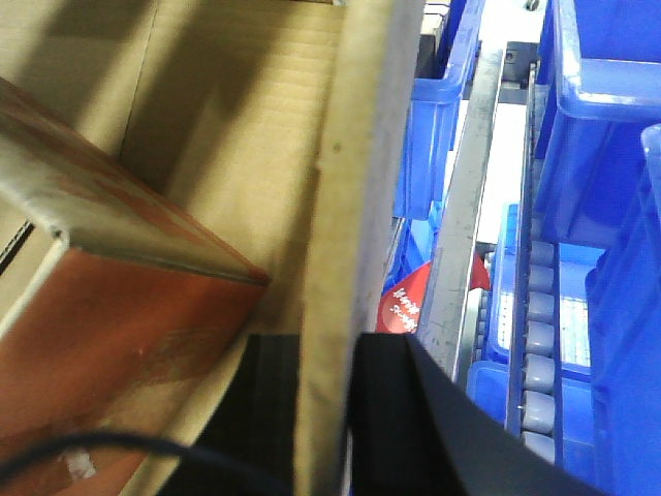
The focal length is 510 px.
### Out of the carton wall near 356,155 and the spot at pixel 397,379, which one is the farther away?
The spot at pixel 397,379.

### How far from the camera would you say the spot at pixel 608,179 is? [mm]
About 459 millimetres.

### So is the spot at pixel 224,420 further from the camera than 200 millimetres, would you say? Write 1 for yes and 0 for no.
0

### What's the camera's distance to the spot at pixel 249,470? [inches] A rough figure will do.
About 3 inches.

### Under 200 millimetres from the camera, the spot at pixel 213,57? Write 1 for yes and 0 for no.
0

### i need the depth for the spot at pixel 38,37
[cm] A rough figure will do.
About 32 centimetres.

